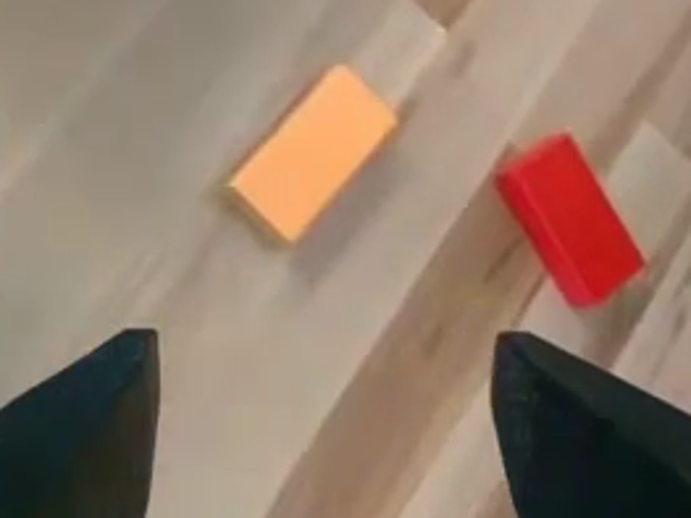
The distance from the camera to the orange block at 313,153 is 29.0 centimeters.
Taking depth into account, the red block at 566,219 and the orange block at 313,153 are 10.1 centimeters apart.
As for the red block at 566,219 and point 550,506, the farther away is the red block at 566,219.
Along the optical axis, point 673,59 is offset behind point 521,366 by 26.5 centimeters.
